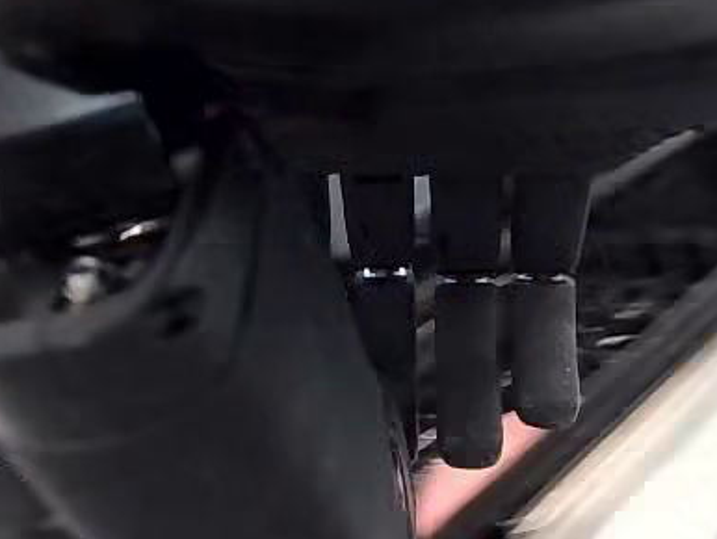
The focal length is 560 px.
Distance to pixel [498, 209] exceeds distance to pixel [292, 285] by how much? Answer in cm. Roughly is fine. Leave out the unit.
6
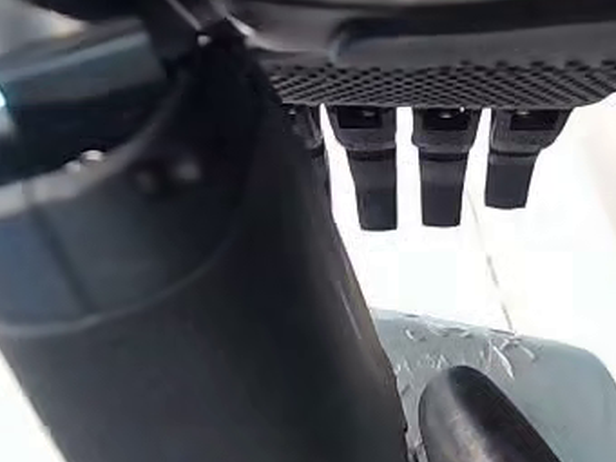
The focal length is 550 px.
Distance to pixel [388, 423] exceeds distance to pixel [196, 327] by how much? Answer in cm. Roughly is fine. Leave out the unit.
3
